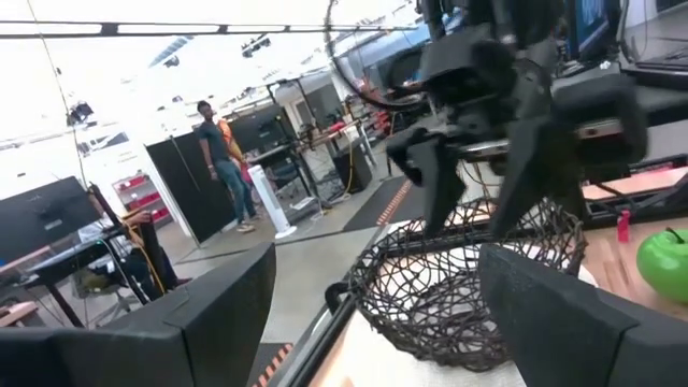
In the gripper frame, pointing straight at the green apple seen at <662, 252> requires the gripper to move down.
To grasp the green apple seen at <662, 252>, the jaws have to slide right.
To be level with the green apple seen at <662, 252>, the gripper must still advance 24.0 cm.
